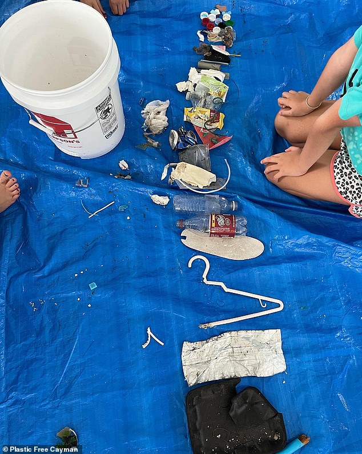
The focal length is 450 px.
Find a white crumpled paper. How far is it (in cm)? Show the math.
Position in the image: (233, 356)
Edge pixels: (182, 364), (281, 350)
Apparent size = sqrt((281 - 182)^2 + (364 - 350)^2) = 100 px
Real size: about 30.2 cm
Depth = focal length * real size / apparent size = 450 * 30.2 / 100 = 135.9 cm
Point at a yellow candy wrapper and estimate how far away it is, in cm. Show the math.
Position in the image: (204, 117)
Edge pixels: (183, 113), (223, 121)
Apparent size = sqrt((223 - 183)^2 + (121 - 113)^2) = 41 px
Real size: about 14.4 cm
Depth = focal length * real size / apparent size = 450 * 14.4 / 41 = 158.0 cm
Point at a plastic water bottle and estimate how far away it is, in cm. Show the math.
Position in the image: (216, 224)
Edge pixels: (176, 222), (245, 226)
Apparent size = sqrt((245 - 176)^2 + (226 - 222)^2) = 69 px
Real size: about 22.3 cm
Depth = focal length * real size / apparent size = 450 * 22.3 / 69 = 145.4 cm
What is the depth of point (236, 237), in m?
1.458
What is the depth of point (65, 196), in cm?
148.5
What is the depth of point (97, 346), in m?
1.340
